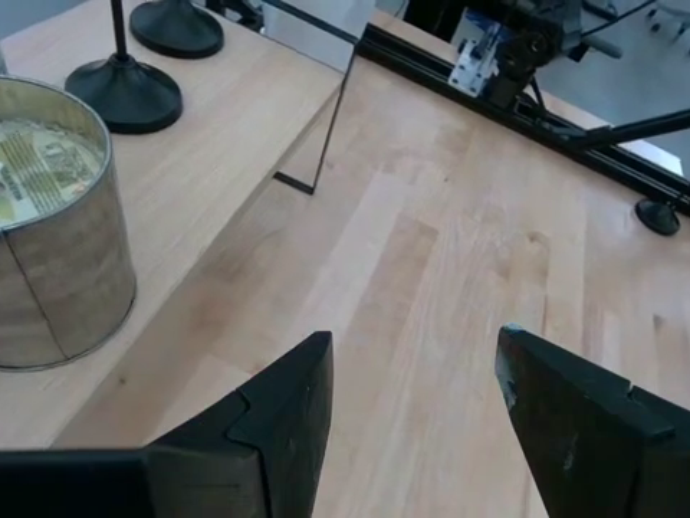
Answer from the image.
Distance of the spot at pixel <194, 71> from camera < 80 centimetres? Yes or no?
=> Yes.
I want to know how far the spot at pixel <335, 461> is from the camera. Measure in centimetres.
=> About 35.1 centimetres.
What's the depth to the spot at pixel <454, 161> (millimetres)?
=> About 628 millimetres.
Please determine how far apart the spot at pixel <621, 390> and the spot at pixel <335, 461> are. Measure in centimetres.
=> About 31.5 centimetres.
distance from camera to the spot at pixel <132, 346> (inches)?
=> About 8.7 inches.
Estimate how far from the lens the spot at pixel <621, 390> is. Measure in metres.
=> About 0.070 metres.
